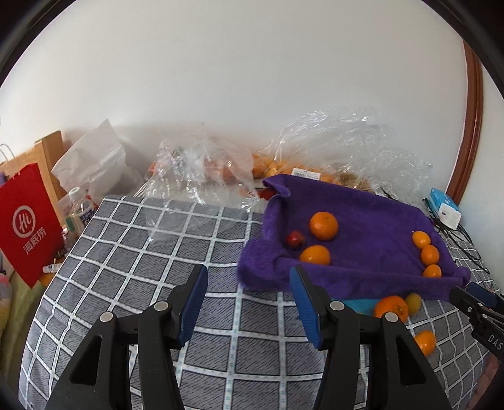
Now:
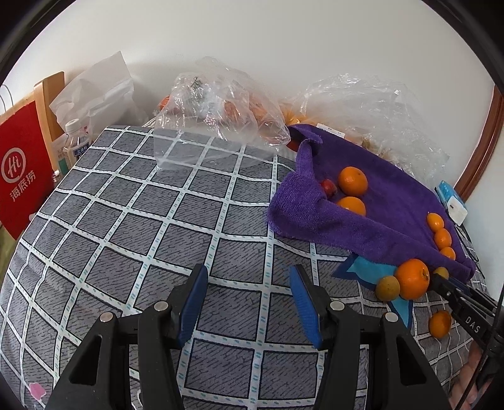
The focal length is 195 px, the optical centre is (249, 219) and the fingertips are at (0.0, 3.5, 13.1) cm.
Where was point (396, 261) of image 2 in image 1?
[367, 295]
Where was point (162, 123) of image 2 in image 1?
[152, 193]
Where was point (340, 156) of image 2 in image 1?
[315, 199]
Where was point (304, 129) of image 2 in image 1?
[274, 183]
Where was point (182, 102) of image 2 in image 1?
[165, 172]
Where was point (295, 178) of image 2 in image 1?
[254, 243]
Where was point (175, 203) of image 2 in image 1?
[166, 269]
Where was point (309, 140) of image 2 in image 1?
[277, 195]
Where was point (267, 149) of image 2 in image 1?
[243, 208]
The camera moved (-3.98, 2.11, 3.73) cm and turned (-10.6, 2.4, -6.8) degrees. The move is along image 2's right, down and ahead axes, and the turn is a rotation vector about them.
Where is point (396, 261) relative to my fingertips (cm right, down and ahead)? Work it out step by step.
Match in image 1: (367, 295)
Lens distortion: too large to triangulate
Depth by eye ≈ 15.8 cm
Right of the camera ≈ 15.5 cm
Down from the camera ≈ 4.5 cm
Offset = (right, down, depth) - fingertips = (15.5, 4.5, 15.8) - (0.0, 3.5, 13.1) = (15.5, 1.0, 2.7) cm
Between the fingers? no
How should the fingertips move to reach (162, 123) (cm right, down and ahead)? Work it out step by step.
Match in image 1: (152, 193)
Lens distortion: too large to triangulate
Depth by eye ≈ 21.1 cm
Right of the camera ≈ -11.2 cm
Down from the camera ≈ -12.4 cm
Offset = (right, down, depth) - fingertips = (-11.2, -12.4, 21.1) - (0.0, 3.5, 13.1) = (-11.2, -15.9, 8.0) cm
Between the fingers? no
